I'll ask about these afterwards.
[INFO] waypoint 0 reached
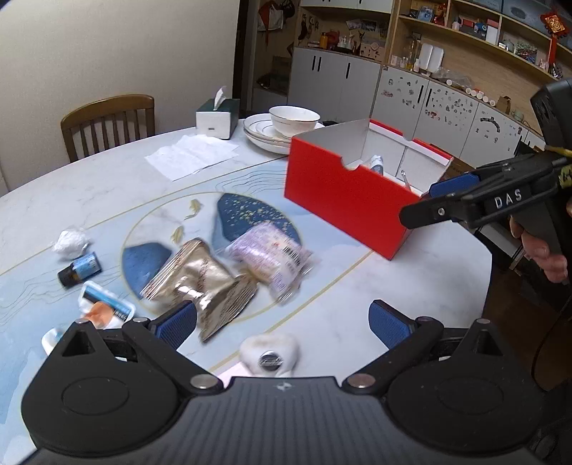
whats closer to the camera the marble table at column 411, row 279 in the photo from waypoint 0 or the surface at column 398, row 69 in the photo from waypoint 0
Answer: marble table at column 411, row 279 in the photo from waypoint 0
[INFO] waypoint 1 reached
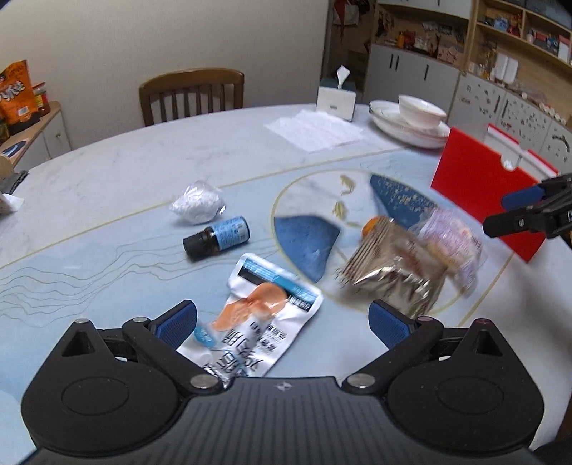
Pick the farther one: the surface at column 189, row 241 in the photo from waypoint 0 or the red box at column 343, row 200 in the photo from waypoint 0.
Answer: red box at column 343, row 200 in the photo from waypoint 0
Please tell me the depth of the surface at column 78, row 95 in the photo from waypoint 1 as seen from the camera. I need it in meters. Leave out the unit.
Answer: 0.739
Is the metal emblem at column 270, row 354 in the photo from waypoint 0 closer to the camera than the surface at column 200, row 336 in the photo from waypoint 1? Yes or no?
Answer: No
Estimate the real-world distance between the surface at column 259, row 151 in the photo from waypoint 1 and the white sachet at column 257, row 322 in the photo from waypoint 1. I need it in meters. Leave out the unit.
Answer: 0.304
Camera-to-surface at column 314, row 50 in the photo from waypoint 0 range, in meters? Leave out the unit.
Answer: 2.102
